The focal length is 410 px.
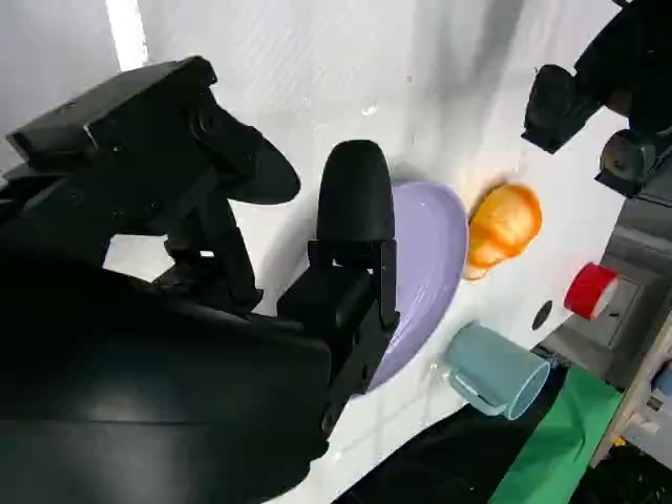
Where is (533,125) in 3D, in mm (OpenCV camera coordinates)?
(130, -86, 268)

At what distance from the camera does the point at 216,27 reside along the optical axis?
0.606 ft

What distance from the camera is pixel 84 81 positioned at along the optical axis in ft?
0.54

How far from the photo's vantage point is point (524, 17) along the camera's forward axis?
0.32 meters

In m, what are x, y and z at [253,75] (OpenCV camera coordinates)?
(-0.041, -0.091, 0.205)

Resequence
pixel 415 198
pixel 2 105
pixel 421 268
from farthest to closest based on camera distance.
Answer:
pixel 421 268 > pixel 415 198 > pixel 2 105

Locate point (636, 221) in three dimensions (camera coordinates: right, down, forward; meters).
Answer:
(1.660, -0.195, 2.248)

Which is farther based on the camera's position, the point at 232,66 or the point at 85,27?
the point at 232,66

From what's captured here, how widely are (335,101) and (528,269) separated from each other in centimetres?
41.9

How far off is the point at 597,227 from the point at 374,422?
0.50 meters

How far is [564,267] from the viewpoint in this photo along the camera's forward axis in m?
0.65

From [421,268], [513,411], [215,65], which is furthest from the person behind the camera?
[513,411]

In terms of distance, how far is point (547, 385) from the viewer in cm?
106.2

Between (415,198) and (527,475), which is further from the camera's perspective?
(527,475)

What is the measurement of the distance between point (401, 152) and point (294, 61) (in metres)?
0.11

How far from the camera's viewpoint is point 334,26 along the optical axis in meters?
0.22

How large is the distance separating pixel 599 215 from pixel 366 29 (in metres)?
0.57

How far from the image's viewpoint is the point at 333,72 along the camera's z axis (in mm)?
233

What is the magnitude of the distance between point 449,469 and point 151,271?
87.2cm

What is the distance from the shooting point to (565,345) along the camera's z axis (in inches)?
88.42

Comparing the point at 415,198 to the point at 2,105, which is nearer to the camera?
the point at 2,105

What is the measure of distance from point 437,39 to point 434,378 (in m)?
0.38

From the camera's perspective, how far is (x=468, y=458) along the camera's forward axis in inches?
35.58
